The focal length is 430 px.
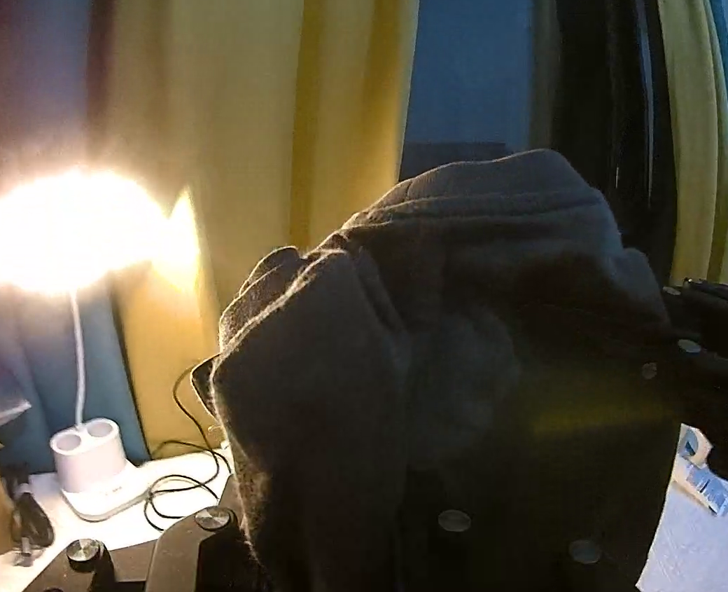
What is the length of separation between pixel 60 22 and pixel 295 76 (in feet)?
0.859

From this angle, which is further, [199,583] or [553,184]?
[553,184]

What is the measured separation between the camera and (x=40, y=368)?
370 mm

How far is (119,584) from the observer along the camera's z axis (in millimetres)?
56

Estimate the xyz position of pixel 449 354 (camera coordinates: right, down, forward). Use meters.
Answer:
(0.022, 0.015, 0.110)

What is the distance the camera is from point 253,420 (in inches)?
3.00

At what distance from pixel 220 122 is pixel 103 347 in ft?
0.877

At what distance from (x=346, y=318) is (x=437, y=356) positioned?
0.034 metres

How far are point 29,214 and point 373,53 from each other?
39.3 centimetres

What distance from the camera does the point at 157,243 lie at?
0.395m

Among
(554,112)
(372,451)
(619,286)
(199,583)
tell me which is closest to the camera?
(199,583)

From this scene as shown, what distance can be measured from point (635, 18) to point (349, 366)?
4.366 ft

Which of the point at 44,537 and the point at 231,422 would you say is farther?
the point at 44,537

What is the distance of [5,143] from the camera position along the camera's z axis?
0.909ft

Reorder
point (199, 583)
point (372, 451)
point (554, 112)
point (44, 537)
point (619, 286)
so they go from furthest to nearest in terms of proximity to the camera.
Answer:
1. point (554, 112)
2. point (44, 537)
3. point (619, 286)
4. point (372, 451)
5. point (199, 583)

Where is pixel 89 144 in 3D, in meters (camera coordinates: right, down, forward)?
(-0.257, -0.150, 0.334)

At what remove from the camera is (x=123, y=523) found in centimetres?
36.5

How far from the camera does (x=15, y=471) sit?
36.2 centimetres

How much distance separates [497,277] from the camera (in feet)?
0.384

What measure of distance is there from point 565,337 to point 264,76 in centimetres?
40.5

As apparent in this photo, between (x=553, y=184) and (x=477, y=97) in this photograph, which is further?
(x=477, y=97)

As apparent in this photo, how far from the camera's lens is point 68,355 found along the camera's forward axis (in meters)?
0.382

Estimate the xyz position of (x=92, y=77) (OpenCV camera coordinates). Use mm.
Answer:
(-250, -214, 311)
